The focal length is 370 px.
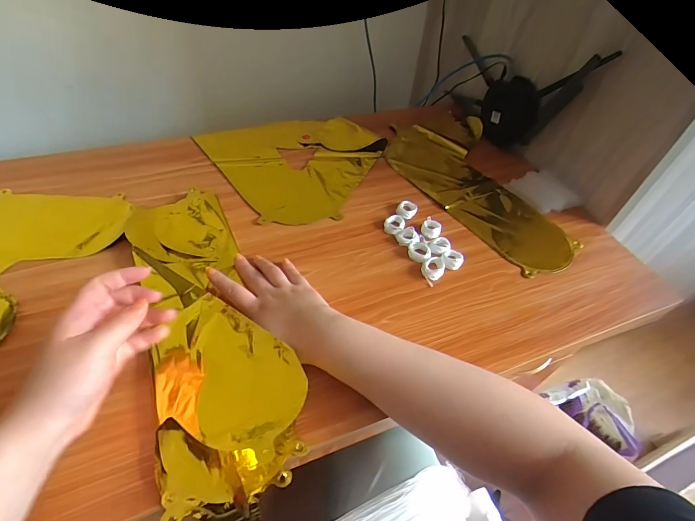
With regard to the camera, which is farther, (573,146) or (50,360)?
(573,146)

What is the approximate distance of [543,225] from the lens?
0.58 meters

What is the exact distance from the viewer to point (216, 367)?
36.3 cm

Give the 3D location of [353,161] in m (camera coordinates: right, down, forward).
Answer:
(0.010, -0.170, 0.641)

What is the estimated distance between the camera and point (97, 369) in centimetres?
29.5

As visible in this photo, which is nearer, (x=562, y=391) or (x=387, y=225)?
(x=387, y=225)

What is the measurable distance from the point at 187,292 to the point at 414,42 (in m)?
0.80

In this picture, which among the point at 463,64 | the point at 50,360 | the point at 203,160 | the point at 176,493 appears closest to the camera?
the point at 50,360

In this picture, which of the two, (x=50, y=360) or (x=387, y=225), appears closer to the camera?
(x=50, y=360)

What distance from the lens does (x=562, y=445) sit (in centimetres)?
29.5

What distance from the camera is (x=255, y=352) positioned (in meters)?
0.37

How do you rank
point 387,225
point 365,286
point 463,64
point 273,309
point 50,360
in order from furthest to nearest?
point 463,64, point 387,225, point 365,286, point 273,309, point 50,360

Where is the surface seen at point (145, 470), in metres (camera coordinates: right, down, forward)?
(-0.175, 0.181, 0.324)

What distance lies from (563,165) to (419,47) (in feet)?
1.56

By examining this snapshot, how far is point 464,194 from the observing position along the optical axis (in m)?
0.62

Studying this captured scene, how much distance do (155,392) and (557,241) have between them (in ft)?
1.82

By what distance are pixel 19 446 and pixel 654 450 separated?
1446 millimetres

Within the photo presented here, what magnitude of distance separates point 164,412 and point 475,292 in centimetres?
36.9

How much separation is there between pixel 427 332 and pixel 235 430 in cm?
23.1

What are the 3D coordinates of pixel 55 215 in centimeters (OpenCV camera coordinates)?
(-38.1, -5.9, 48.9)

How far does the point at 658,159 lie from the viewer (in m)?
0.49

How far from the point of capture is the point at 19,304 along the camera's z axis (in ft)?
1.37

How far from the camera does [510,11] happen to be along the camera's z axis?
0.63m
